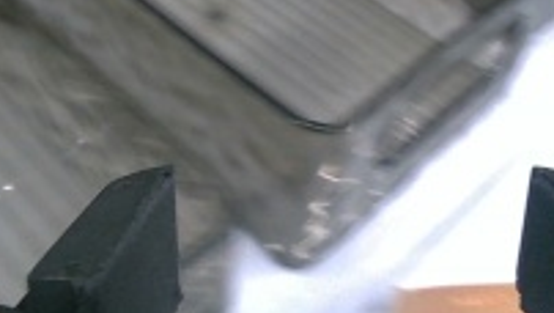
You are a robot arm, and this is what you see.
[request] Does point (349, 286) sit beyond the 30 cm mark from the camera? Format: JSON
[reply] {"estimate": false}
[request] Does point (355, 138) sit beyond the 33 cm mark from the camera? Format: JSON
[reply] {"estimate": false}
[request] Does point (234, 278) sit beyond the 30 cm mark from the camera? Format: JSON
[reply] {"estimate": false}
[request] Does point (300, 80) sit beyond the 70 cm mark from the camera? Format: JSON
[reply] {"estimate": false}
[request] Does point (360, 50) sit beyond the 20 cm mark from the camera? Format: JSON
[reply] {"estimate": true}
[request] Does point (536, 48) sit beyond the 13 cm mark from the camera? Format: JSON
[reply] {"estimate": true}
